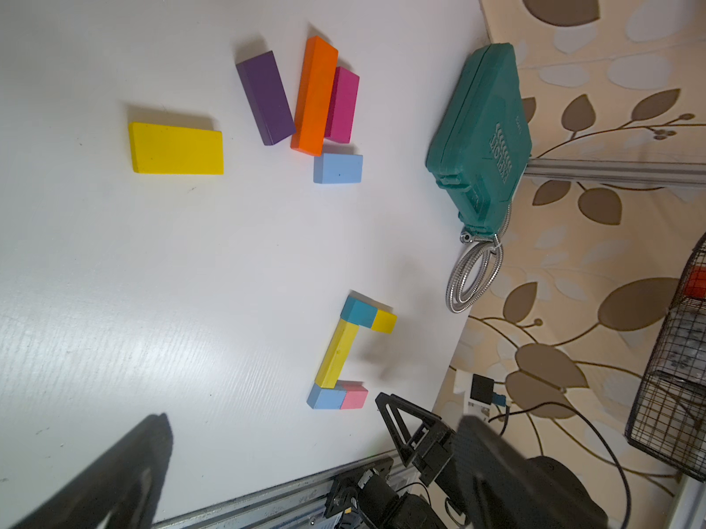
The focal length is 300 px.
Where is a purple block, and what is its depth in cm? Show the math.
Location: (257, 70)
Opposite edges: (250, 105), (285, 93)
Size in the image = √((285 − 250)² + (105 − 93)²) = 37 px
True size ≈ 3.1 cm
Depth = focal length × true size / size in the image = 300 × 3.1 / 37 = 25.1 cm
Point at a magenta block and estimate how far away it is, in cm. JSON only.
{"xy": [345, 87], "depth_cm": 28.5}
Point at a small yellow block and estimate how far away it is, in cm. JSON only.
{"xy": [386, 320], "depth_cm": 44.5}
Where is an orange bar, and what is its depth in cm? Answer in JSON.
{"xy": [321, 56], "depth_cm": 26.1}
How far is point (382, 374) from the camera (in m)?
0.510
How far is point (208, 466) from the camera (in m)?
0.315
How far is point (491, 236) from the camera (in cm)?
54.5
